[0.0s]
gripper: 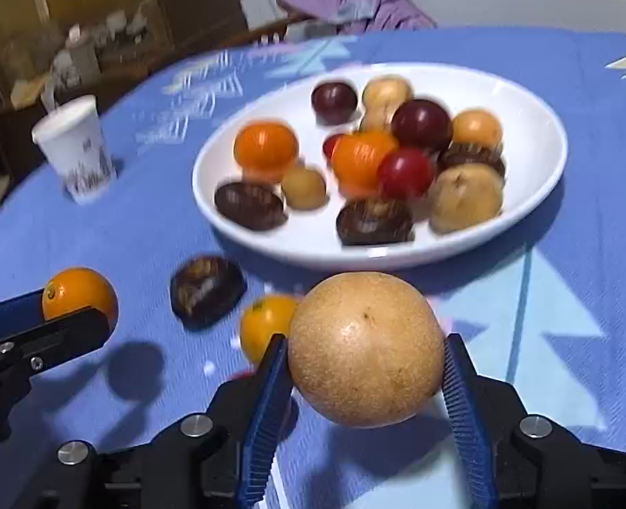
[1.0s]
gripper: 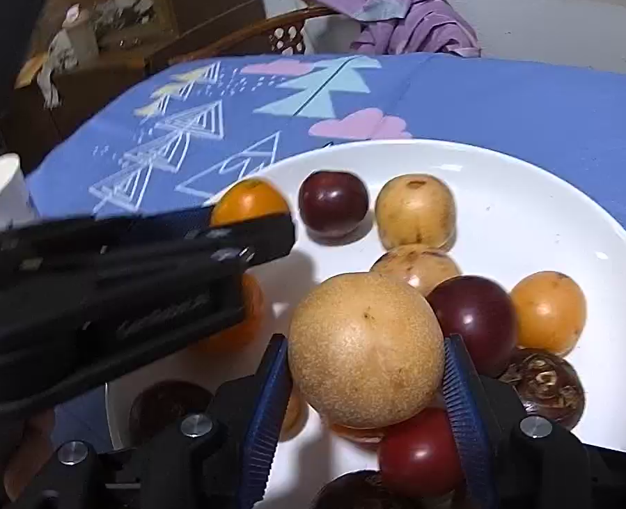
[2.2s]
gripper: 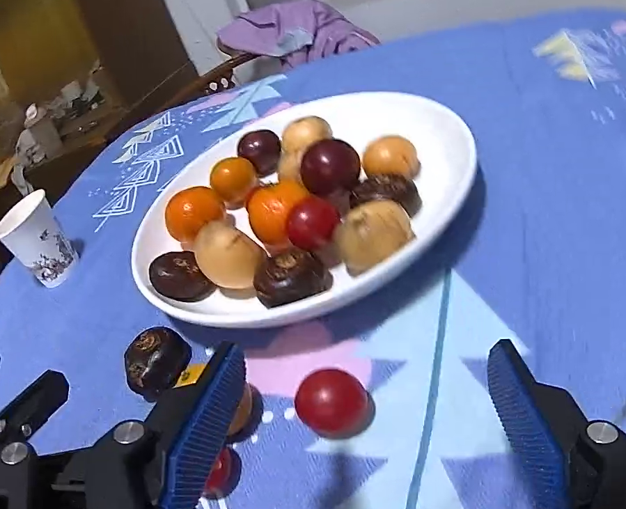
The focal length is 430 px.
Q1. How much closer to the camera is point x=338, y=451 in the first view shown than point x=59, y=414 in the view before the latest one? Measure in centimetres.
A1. 3.5 cm

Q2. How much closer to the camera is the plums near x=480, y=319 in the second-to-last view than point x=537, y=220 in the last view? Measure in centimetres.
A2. 9.5 cm

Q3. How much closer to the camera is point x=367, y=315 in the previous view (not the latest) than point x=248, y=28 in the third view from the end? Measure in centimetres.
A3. 132.0 cm

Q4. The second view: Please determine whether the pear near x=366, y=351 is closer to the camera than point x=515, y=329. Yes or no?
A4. yes

